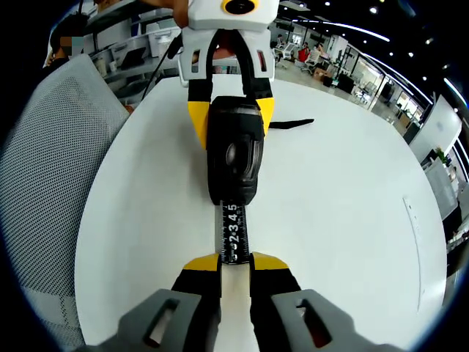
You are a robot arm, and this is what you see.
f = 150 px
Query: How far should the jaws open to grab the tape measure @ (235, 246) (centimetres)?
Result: 2.2 cm.
